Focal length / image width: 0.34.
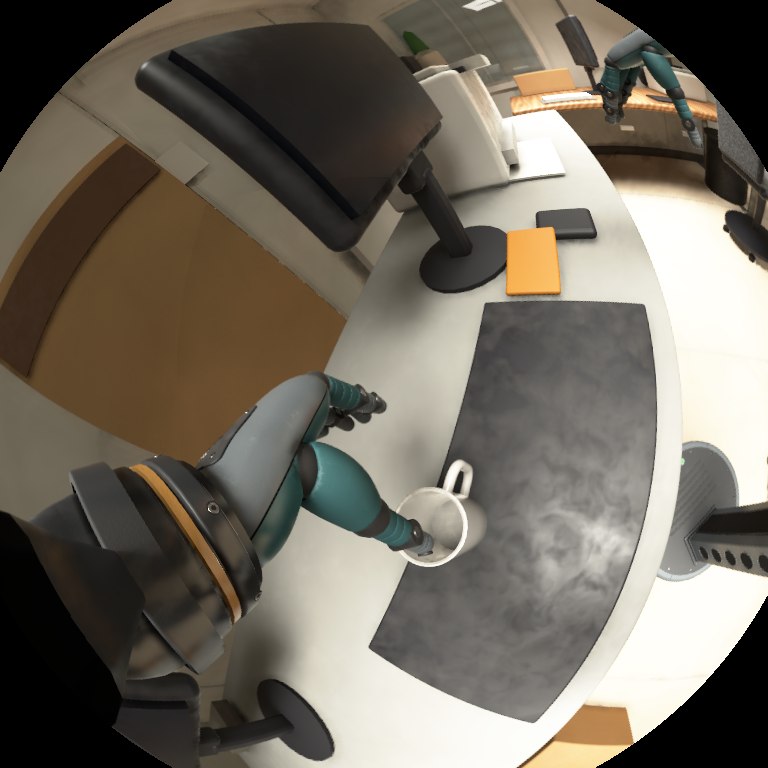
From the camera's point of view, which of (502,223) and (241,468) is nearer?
(241,468)

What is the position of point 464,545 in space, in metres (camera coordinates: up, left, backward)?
(-0.147, -0.073, -0.202)

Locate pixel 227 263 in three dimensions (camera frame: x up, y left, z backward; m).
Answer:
(0.444, 0.577, -0.786)

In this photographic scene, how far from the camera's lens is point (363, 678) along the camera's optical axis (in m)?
0.233

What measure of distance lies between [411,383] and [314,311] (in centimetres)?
81.6

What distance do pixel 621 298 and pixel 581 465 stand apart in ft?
0.896

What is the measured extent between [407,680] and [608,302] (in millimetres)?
634

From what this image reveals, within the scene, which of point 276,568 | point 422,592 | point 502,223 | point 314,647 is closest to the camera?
point 422,592

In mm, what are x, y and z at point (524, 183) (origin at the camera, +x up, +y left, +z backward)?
(565, -396, -518)

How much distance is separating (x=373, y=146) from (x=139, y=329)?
0.853 meters

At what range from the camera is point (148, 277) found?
0.570 metres

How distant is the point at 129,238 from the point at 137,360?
0.418 metres

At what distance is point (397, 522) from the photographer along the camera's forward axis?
123 millimetres

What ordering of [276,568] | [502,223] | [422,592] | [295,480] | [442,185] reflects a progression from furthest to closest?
1. [442,185]
2. [502,223]
3. [276,568]
4. [422,592]
5. [295,480]

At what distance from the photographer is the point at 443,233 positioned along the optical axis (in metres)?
0.454

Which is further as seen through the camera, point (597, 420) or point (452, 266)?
point (452, 266)

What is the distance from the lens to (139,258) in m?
0.528

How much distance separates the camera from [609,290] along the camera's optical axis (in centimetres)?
29.6

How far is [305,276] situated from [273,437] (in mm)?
1276

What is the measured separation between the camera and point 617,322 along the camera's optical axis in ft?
0.863

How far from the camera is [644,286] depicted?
255 mm

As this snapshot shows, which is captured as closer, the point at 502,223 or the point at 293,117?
the point at 293,117

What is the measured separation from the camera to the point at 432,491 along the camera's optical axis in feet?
0.791
